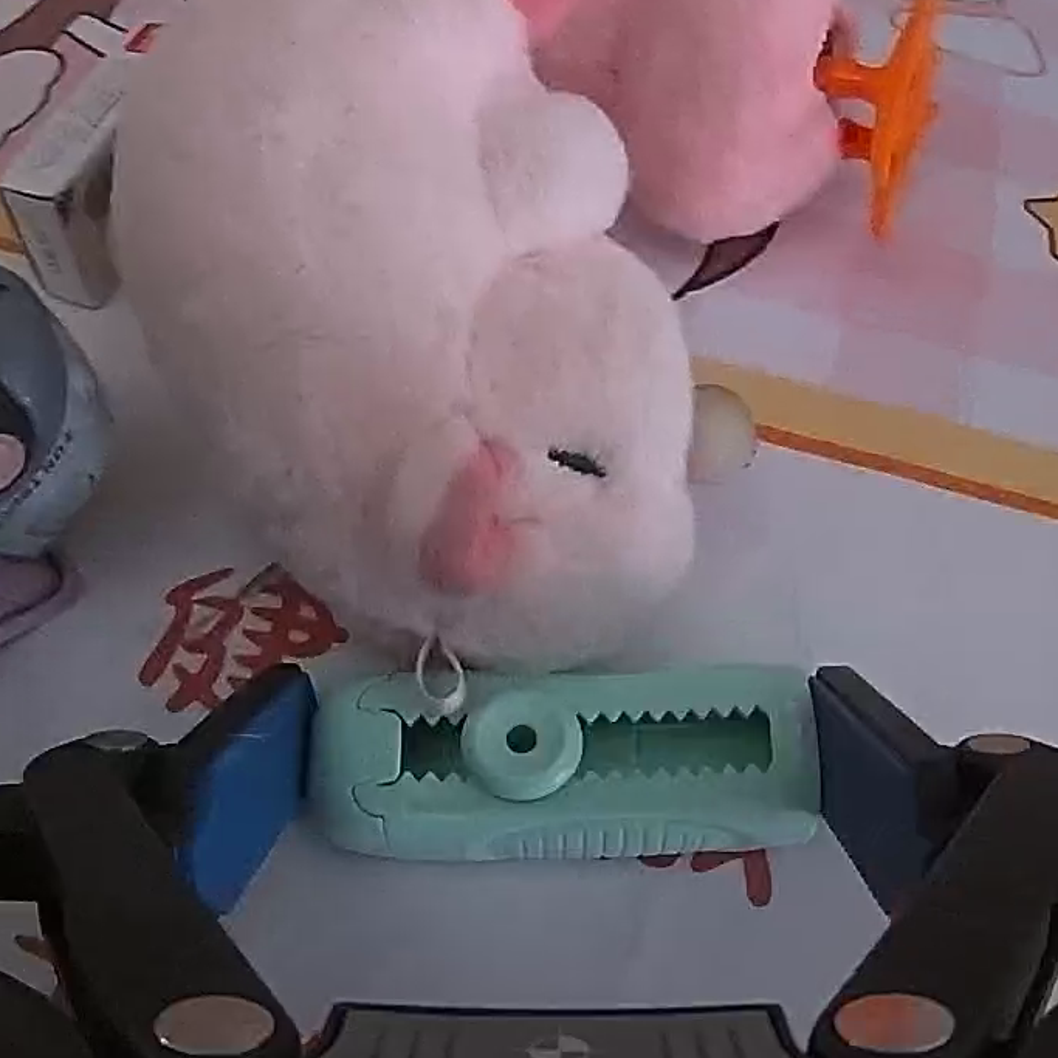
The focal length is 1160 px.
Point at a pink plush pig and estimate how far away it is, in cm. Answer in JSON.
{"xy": [400, 332], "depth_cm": 13.3}
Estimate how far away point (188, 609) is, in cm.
17.2
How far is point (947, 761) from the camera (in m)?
0.098
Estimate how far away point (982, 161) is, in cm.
23.1
